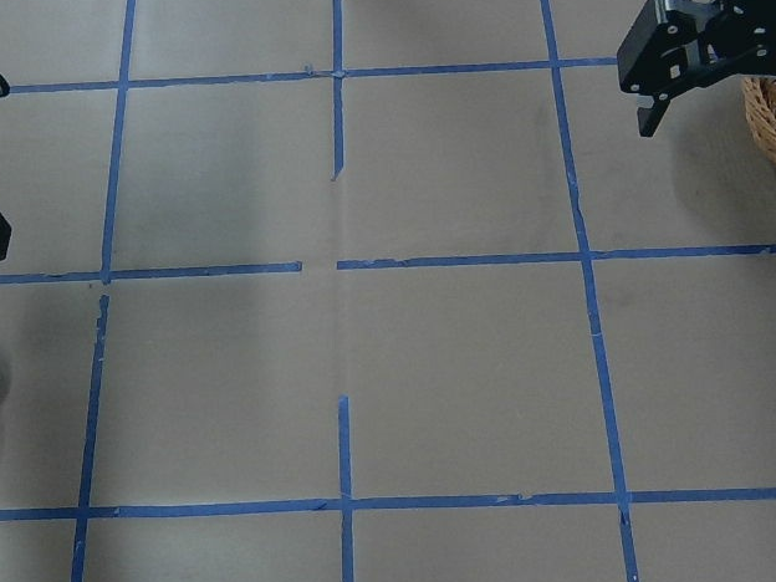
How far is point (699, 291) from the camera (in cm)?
85.3
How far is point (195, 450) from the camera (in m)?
0.816
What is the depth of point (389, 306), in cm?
86.4
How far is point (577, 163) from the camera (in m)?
0.916
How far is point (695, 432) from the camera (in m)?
0.796
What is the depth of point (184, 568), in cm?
77.0
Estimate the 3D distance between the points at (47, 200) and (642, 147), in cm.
63.9
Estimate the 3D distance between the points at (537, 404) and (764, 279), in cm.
26.4
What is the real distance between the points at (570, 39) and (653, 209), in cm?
22.8
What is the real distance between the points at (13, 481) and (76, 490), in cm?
6.0
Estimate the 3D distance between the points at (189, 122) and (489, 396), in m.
0.441
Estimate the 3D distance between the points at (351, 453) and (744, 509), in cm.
35.0
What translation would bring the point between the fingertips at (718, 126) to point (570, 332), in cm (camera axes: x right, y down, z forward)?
-0.9, 14.8, 29.4
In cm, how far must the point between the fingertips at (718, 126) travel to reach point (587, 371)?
33.6
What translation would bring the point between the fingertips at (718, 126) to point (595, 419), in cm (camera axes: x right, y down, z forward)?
0.4, 22.6, 25.9
